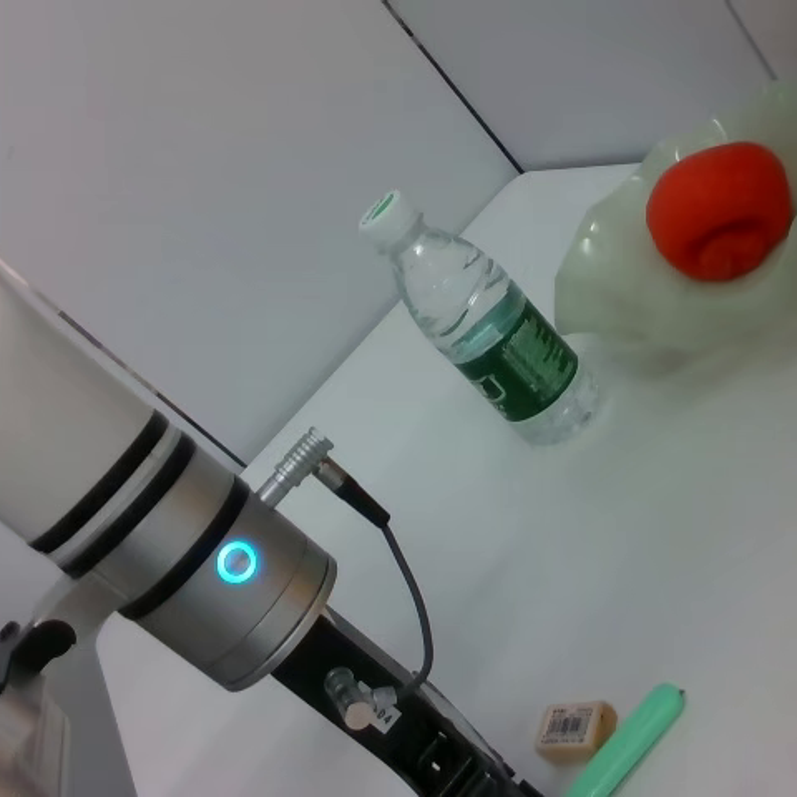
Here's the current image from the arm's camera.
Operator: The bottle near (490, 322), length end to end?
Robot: 18.2 cm
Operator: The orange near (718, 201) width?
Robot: 8.3 cm
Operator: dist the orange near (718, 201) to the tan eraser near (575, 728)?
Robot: 31.8 cm
